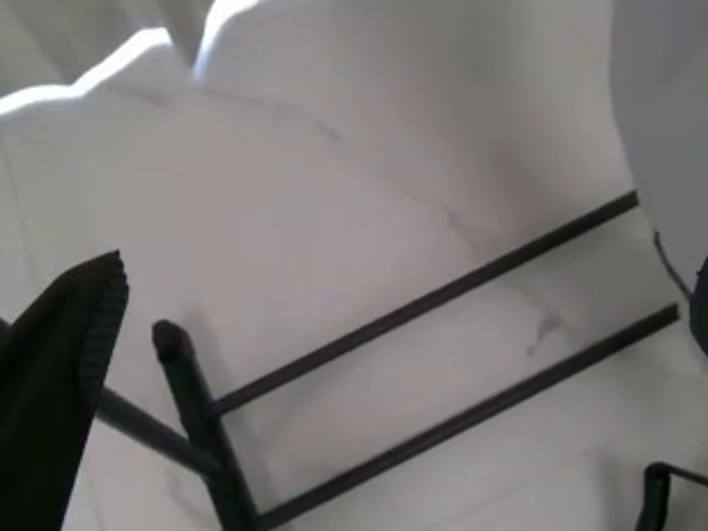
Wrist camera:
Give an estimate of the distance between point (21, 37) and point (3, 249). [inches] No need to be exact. 12 inches
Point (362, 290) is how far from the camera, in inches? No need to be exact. 35 inches
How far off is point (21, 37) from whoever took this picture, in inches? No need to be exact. 41 inches
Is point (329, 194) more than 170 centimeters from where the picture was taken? nope
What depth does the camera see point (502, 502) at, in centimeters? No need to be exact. 76 centimeters
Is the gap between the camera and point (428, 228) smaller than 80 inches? yep
